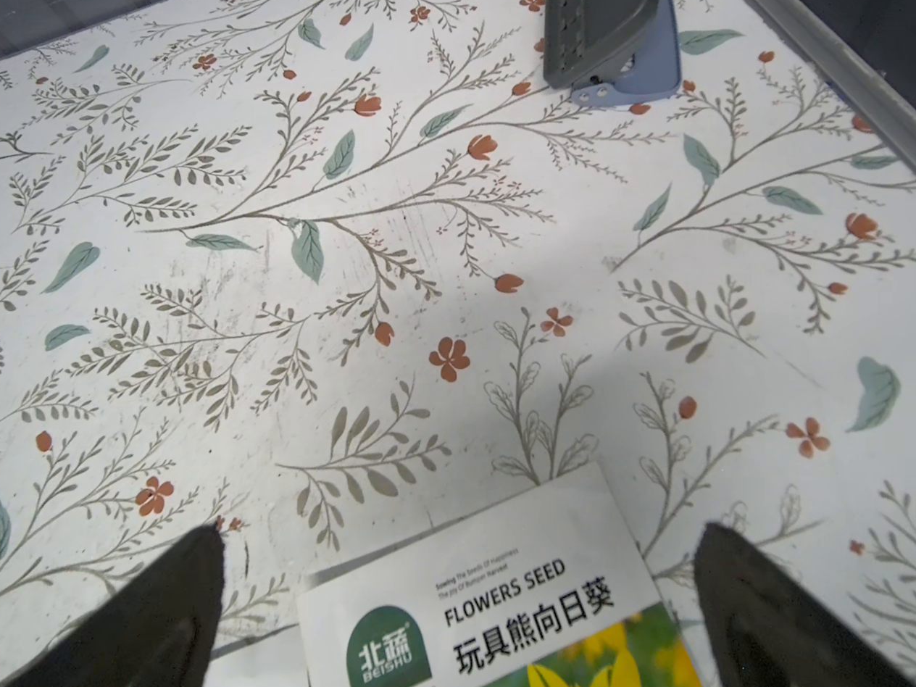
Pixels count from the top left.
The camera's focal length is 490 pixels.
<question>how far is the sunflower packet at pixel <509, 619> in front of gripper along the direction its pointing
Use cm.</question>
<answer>about 3.2 cm</answer>
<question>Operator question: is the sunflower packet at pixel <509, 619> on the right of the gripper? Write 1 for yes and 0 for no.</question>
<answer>1</answer>
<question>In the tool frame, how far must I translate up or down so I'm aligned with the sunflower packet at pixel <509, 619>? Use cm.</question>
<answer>down: 7.3 cm</answer>
